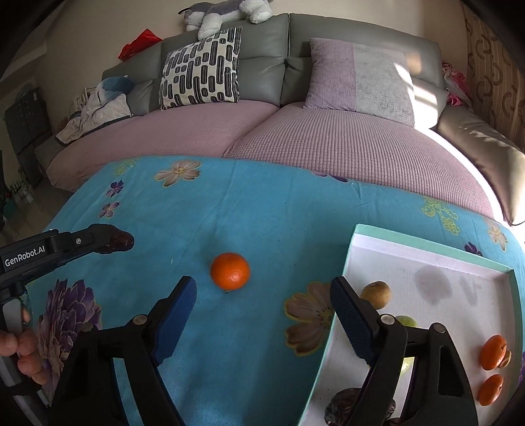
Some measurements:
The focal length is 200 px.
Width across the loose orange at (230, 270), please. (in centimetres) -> ~3.5 cm
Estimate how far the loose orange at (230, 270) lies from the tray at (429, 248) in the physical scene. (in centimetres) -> ~20.7 cm
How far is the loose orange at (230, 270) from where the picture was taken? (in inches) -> ~6.5 in
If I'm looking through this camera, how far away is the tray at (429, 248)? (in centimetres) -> ~15.9 cm
